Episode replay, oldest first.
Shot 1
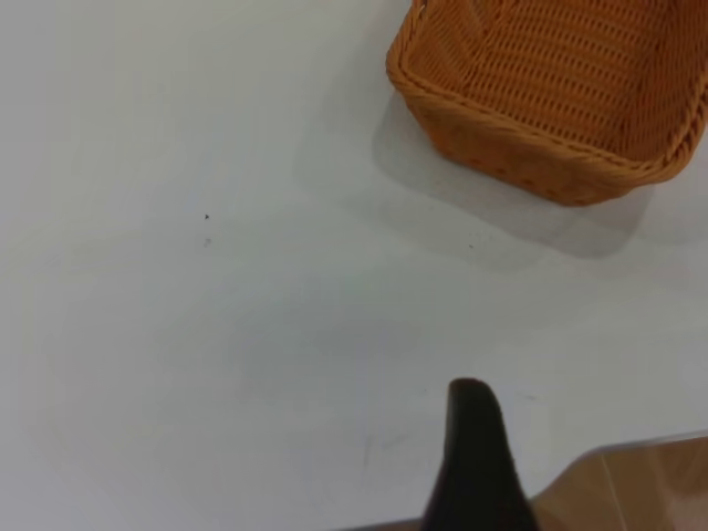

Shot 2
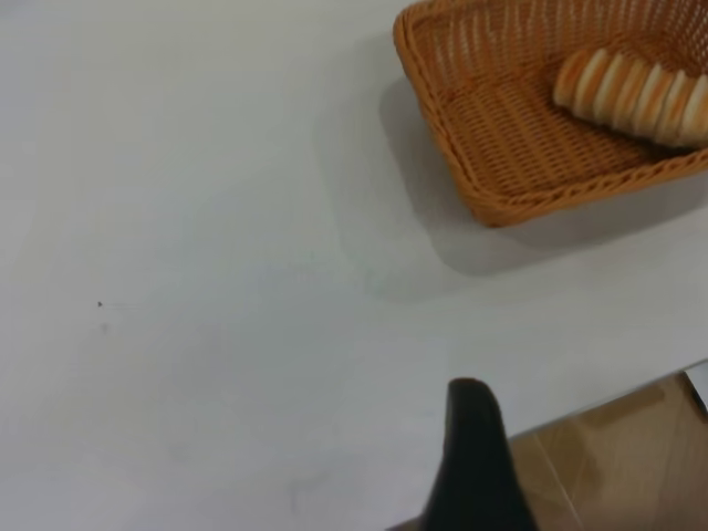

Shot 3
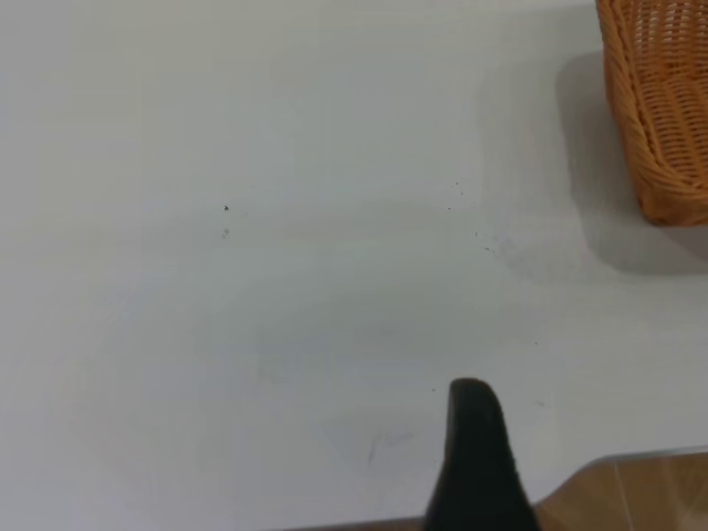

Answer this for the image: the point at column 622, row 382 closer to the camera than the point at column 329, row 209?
Yes.
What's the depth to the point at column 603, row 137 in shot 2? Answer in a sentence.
Relative to the camera, the point at column 603, row 137 in shot 2 sits at a depth of 22.2 inches.
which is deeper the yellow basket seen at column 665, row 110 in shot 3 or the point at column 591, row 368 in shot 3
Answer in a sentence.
Of the yellow basket seen at column 665, row 110 in shot 3 and the point at column 591, row 368 in shot 3, the camera is farther from the yellow basket seen at column 665, row 110 in shot 3.
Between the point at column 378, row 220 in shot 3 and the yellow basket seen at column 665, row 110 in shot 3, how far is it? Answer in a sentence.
Measured point to point, the yellow basket seen at column 665, row 110 in shot 3 and the point at column 378, row 220 in shot 3 are 9.2 inches apart.
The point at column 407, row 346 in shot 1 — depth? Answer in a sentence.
The point at column 407, row 346 in shot 1 lies at roughly 17.2 inches from the camera.
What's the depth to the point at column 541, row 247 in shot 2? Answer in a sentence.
The point at column 541, row 247 in shot 2 is at a depth of 20.9 inches.
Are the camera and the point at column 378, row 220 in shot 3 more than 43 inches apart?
No.
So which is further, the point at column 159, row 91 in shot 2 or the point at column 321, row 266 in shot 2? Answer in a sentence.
Of the pair the point at column 159, row 91 in shot 2 and the point at column 321, row 266 in shot 2, the one farther out is the point at column 159, row 91 in shot 2.
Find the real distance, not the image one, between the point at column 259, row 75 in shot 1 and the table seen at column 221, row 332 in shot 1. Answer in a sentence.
In the real scene, the point at column 259, row 75 in shot 1 and the table seen at column 221, row 332 in shot 1 are separated by 9.3 inches, point to point.
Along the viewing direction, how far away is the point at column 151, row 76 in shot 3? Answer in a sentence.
In camera coordinates, the point at column 151, row 76 in shot 3 has a depth of 22.6 inches.
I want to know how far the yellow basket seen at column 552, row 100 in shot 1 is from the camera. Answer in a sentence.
The camera's distance to the yellow basket seen at column 552, row 100 in shot 1 comes out to 20.7 inches.
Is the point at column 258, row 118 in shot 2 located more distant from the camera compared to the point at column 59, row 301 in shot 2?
Yes.
